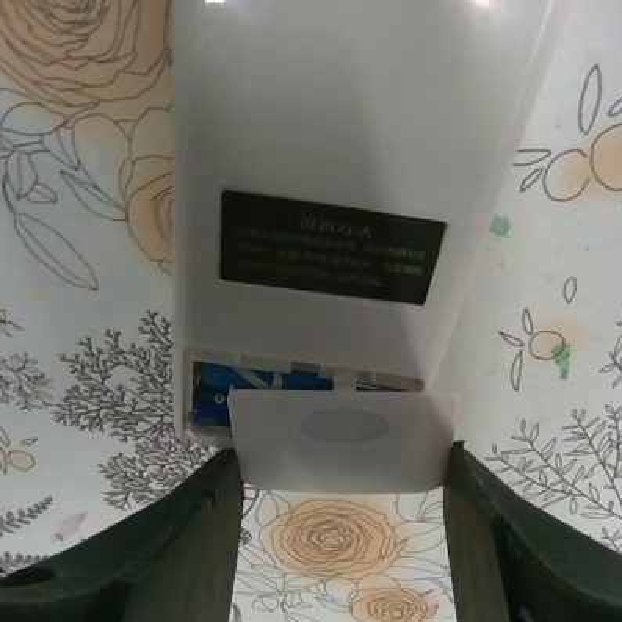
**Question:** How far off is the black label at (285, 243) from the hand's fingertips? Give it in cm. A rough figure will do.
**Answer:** 6 cm

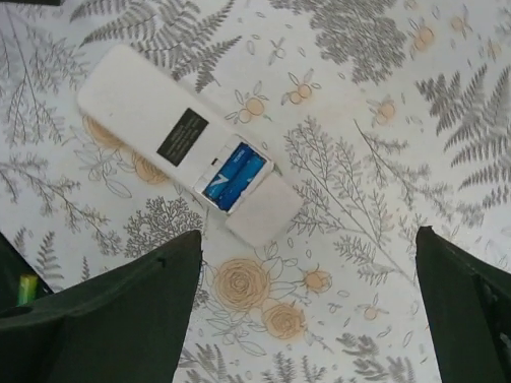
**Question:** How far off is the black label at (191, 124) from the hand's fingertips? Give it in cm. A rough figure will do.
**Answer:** 15 cm

